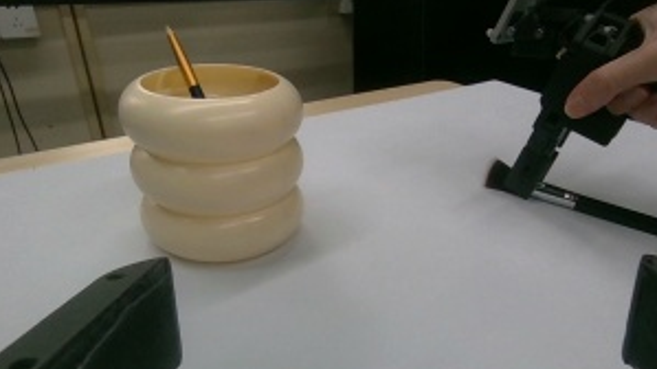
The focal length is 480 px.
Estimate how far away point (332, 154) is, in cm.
44.4
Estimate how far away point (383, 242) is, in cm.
32.2
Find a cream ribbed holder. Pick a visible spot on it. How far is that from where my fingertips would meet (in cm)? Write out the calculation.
Where the fingertips would meet: pixel (392, 275), depth ≈ 11.4 cm
Cream ribbed holder: pixel (216, 152), depth ≈ 24.8 cm
Ahead = object depth - fingertip depth = 24.8 - 11.4 = 13.4 cm
Right of the fingertips ≈ -8.0 cm
Down from the fingertips ≈ -5.5 cm
Total distance = sqrt(ahead^2 + right^2 + down^2) = sqrt(13.4^2 + (-8.0)^2 + (-5.5)^2) = 16.5 cm
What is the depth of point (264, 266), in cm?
29.2
